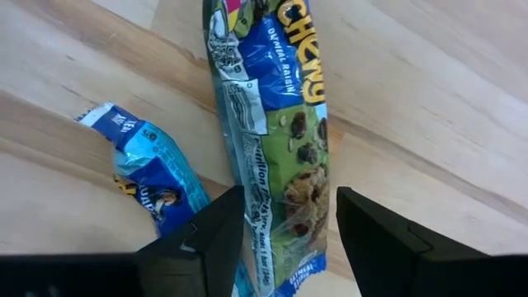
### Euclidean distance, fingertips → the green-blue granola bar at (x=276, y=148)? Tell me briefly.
From the fingertips, the distance to the green-blue granola bar at (x=276, y=148) comes to 1.2 in.

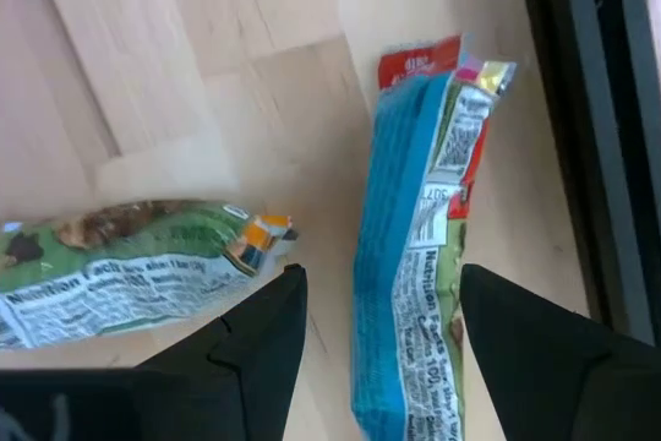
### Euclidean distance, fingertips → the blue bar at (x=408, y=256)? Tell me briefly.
From the fingertips, the distance to the blue bar at (x=408, y=256) comes to 0.4 in.

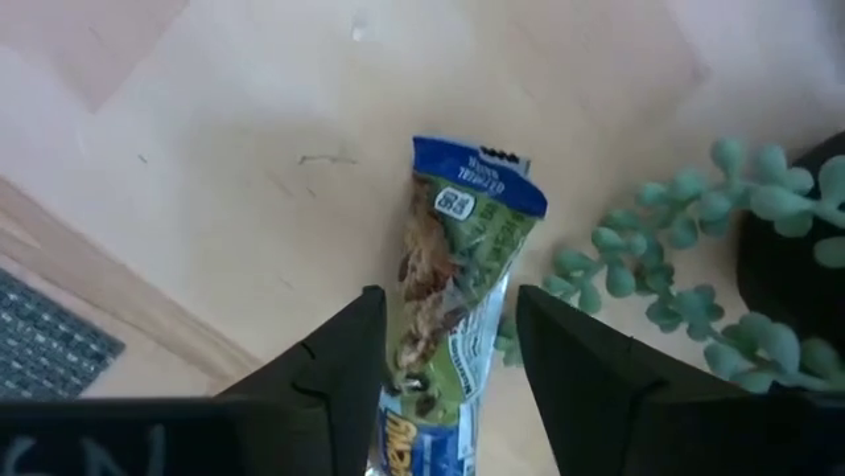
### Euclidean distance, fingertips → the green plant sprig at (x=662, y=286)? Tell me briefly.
From the fingertips, the distance to the green plant sprig at (x=662, y=286) comes to 2.8 in.

